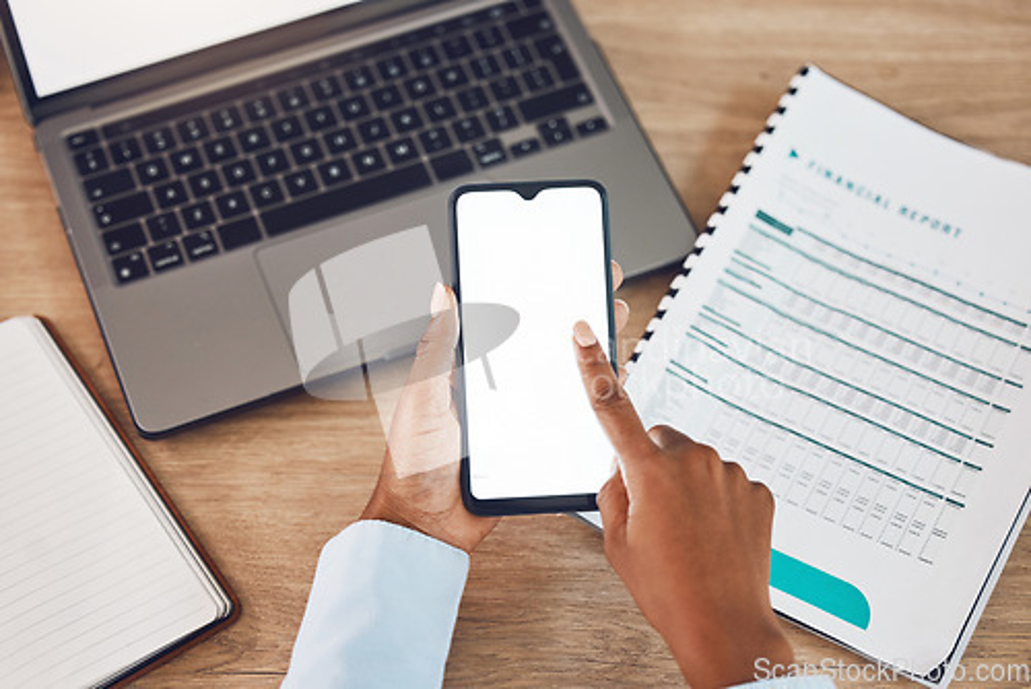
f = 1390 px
The smartphone near (533, 355) is at a depth of 689 mm.
The maximum extent of the smartphone near (533, 355) is roughly 163 mm.
Looking through the camera, the paper spiral binding near (718, 211) is about 764 mm away.
The physical width of the smartphone near (533, 355) comes out to 77 mm.
The distance of the paper spiral binding near (718, 211) from the laptop trackpad near (351, 296) is about 205 mm.
